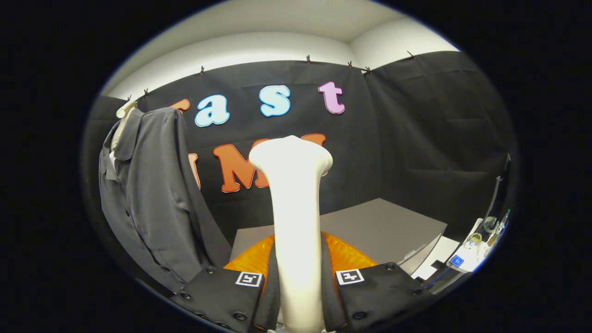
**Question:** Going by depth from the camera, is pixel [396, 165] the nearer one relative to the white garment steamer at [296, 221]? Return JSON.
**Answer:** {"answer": false}

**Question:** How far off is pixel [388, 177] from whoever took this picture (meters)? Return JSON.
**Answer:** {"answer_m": 1.164}

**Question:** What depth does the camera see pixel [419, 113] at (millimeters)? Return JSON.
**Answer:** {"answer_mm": 753}

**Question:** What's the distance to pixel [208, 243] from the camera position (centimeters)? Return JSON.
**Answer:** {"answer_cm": 27.9}

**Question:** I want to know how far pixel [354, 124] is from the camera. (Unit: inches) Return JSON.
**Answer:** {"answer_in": 43.0}

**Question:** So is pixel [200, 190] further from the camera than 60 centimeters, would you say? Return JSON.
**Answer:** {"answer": true}

